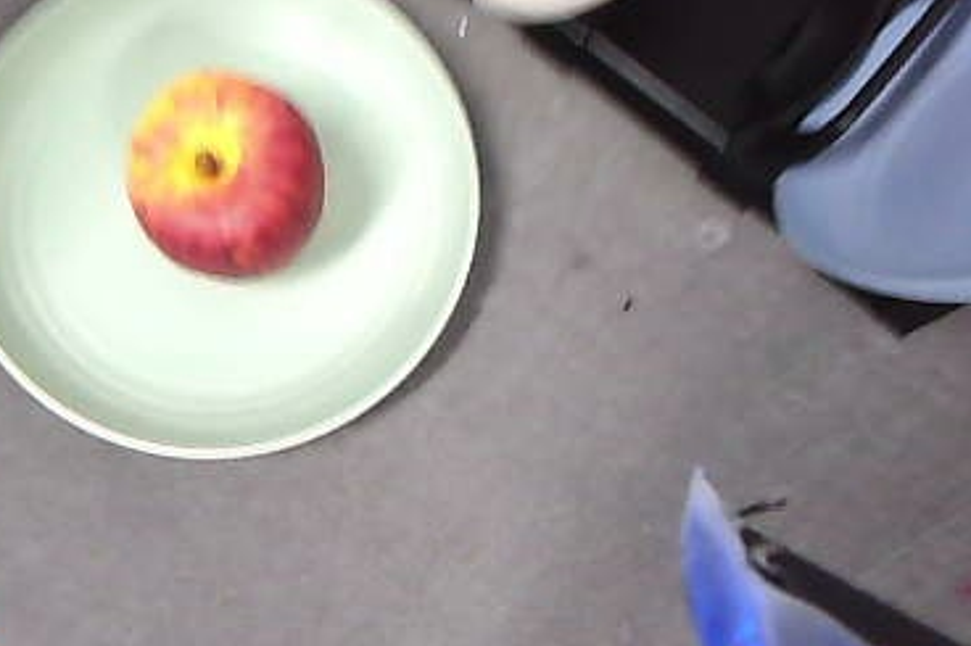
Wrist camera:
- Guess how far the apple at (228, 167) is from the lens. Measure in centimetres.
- 40 cm
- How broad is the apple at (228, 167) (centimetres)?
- 7 cm
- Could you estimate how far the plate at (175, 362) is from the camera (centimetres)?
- 45 cm
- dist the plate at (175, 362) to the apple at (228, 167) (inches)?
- 3 in
